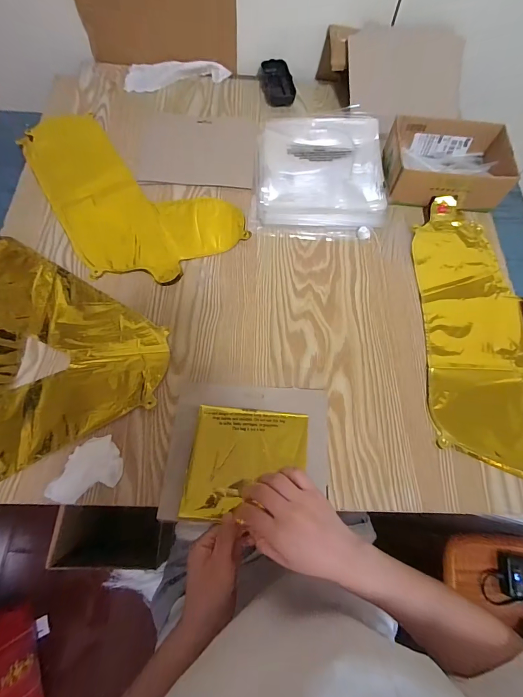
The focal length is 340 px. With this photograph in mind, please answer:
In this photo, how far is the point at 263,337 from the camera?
19.03 inches

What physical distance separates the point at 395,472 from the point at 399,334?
0.19 metres

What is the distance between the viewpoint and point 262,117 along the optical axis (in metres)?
0.66

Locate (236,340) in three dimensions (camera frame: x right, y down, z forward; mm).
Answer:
(-35, -12, 481)

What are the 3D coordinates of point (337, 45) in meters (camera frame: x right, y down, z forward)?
(0.141, -0.561, 0.630)

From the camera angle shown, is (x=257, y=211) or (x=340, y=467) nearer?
(x=340, y=467)

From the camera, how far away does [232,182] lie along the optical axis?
23.28 inches

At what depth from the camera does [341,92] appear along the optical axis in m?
0.67

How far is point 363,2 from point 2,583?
168.5cm

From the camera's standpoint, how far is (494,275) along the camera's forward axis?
53.5cm

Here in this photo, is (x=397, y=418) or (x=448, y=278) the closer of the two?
(x=397, y=418)

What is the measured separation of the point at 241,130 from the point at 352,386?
520mm

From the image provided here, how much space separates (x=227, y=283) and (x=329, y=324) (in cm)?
16.5

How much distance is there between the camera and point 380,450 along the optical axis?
432 mm

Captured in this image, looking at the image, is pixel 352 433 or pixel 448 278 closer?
pixel 352 433

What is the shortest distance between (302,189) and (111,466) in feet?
1.68

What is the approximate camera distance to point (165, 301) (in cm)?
49.9

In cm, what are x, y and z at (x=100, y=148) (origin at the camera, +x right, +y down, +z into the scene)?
(-28.8, -35.8, 60.7)

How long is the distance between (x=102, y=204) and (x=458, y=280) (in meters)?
0.58

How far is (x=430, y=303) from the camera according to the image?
0.51 m

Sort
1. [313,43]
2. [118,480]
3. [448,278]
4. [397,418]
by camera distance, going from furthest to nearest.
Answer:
[313,43]
[448,278]
[397,418]
[118,480]

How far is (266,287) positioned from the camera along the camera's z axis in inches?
20.26

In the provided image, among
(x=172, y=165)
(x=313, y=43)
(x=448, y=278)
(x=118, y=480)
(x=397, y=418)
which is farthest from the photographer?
(x=313, y=43)
